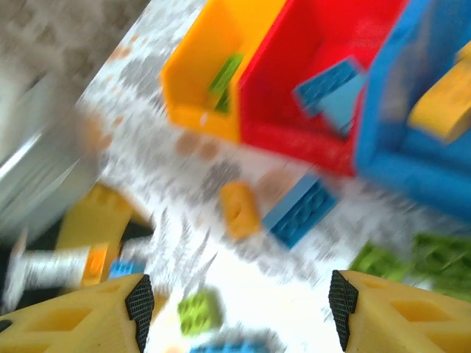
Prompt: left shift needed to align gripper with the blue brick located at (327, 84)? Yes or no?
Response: no

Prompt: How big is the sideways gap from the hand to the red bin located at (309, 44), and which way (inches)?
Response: Probably 3.3 in to the right.

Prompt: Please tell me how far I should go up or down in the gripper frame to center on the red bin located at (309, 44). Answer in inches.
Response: The TCP, moving up or down in the tool frame to center on the red bin located at (309, 44), needs to go 2.8 in up.

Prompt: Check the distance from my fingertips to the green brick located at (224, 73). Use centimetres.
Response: It measures 34.4 cm.

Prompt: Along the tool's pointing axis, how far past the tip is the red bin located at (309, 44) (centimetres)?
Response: 29.3 cm in the pointing direction.

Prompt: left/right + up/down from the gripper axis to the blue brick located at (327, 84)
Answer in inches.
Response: Move the gripper 3.7 in to the right and 1.3 in up.

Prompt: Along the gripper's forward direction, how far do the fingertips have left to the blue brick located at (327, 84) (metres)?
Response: That'd be 0.235 m.

